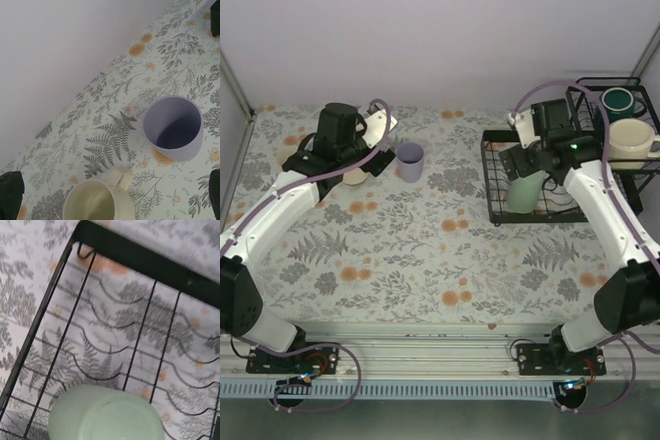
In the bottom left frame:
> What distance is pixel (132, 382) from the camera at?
Around 34.7 centimeters.
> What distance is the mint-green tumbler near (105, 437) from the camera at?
Around 16.6 centimeters.
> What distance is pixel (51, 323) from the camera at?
Around 33.7 centimeters.
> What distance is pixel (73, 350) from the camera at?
Around 33.6 centimeters.
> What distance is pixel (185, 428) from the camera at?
Around 35.0 centimeters.
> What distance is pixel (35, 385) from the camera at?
Around 31.0 centimeters.
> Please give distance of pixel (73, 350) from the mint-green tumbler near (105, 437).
Around 18.1 centimeters.
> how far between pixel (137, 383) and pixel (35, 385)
Around 13.2 centimeters.
